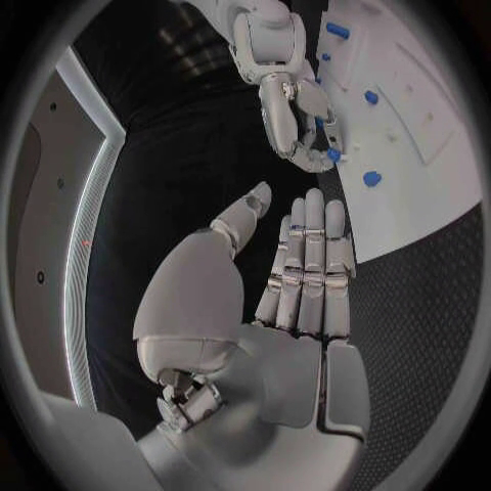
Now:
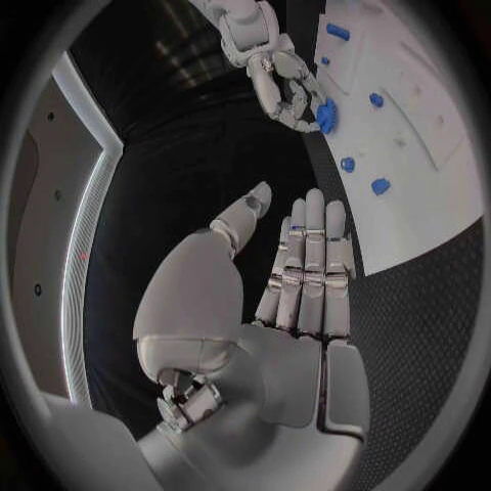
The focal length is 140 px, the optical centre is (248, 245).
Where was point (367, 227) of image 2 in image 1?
[359, 217]
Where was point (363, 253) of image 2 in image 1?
[355, 242]
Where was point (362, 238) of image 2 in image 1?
[354, 227]
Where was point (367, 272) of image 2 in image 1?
[359, 260]
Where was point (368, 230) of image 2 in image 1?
[360, 220]
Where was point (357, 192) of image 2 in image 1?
[351, 184]
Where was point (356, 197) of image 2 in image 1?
[350, 189]
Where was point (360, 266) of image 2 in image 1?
[352, 254]
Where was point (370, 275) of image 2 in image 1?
[361, 263]
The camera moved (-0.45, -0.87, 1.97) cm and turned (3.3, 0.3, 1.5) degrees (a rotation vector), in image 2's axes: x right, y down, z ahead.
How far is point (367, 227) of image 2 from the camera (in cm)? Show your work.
Match in image 1: (359, 217)
Lens distortion: too large to triangulate
Depth by eye: about 18.0 cm
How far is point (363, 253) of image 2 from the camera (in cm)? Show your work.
Match in image 1: (355, 242)
Lens distortion: too large to triangulate
Depth by eye: about 19.4 cm
